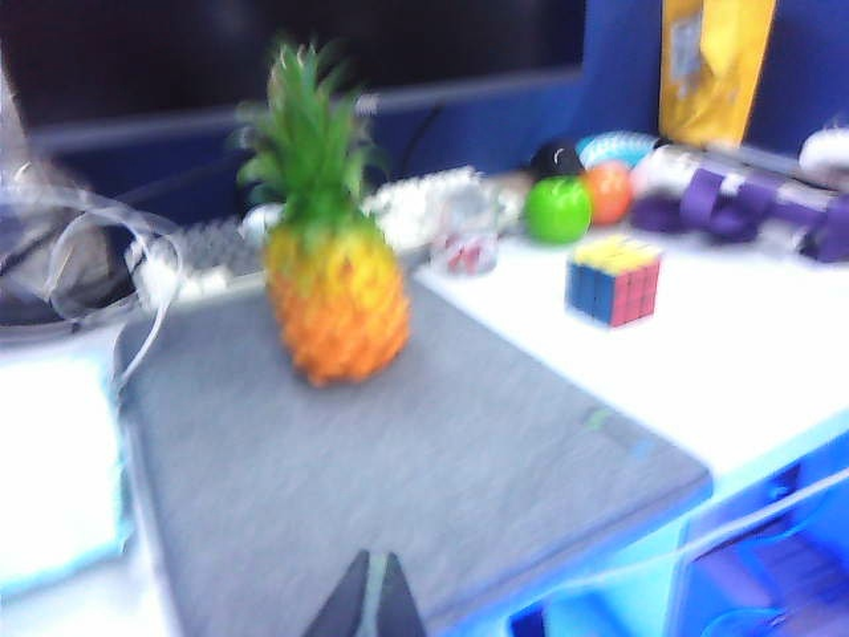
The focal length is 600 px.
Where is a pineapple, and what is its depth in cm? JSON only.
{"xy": [337, 297], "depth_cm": 39.6}
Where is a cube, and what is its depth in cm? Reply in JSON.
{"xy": [612, 285], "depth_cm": 50.4}
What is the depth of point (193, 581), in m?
0.271
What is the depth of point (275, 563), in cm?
27.8
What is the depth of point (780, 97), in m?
0.906
